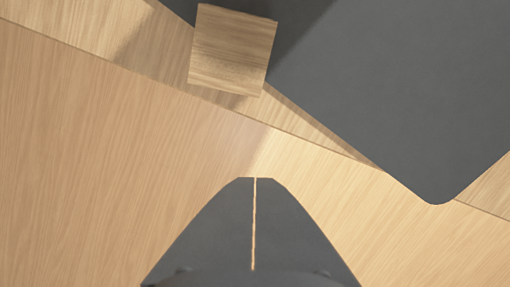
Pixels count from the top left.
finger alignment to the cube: left: 1.2 centimeters, up: 6.3 centimeters
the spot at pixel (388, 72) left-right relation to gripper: right
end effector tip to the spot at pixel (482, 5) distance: 17.2 centimeters
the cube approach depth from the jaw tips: 1.9 centimeters
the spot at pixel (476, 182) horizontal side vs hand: right
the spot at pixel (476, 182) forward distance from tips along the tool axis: 7.2 centimeters
